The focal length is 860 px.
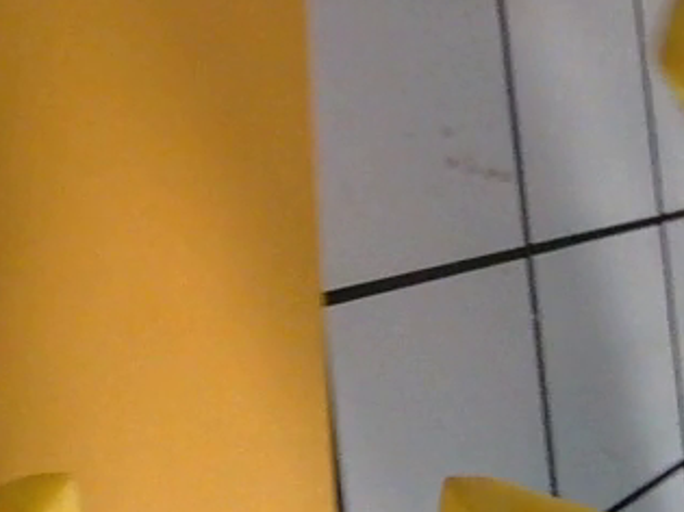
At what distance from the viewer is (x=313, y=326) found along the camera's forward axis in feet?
0.73

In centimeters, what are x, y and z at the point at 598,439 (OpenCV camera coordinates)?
(9.1, 6.5, 32.3)

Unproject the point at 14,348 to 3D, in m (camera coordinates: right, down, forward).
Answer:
(-0.064, 0.018, 0.163)

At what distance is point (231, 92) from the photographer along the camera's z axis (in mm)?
204

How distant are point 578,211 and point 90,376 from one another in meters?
0.20

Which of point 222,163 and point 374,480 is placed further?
point 374,480

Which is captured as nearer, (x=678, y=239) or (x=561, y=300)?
(x=561, y=300)

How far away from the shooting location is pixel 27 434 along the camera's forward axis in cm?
16.5

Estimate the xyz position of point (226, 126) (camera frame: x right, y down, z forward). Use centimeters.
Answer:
(-2.8, -3.1, 20.2)

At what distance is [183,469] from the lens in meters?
0.19

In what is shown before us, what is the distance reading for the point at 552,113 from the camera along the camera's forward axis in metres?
0.31

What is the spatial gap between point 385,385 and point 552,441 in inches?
3.47

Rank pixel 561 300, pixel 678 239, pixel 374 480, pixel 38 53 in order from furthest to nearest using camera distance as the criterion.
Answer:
1. pixel 678 239
2. pixel 561 300
3. pixel 374 480
4. pixel 38 53

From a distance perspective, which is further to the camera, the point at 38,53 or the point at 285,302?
the point at 285,302

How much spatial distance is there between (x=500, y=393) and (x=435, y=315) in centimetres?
4.1

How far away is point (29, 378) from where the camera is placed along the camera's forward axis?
0.542ft

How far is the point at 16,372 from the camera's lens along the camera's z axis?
16.3cm

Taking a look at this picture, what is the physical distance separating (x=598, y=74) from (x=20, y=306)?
9.65 inches

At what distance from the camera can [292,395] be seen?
216 millimetres

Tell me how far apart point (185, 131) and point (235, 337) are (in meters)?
0.05

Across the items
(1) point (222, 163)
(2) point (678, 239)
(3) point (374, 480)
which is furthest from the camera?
(2) point (678, 239)

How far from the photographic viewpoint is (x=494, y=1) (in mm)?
284

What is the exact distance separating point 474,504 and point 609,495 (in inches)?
10.38
